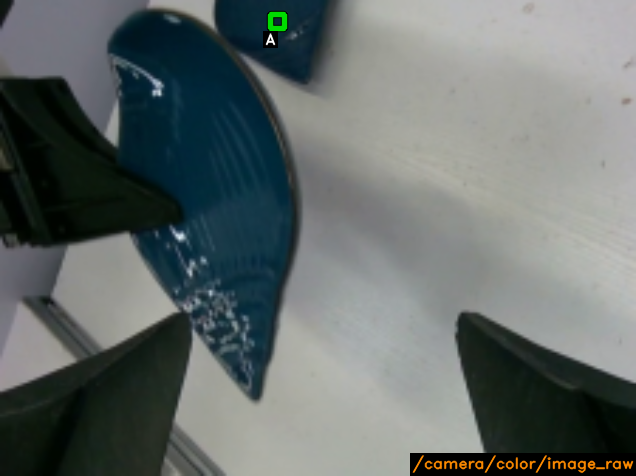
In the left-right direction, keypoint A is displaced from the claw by 4 cm left.
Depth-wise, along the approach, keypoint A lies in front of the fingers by 38 cm.
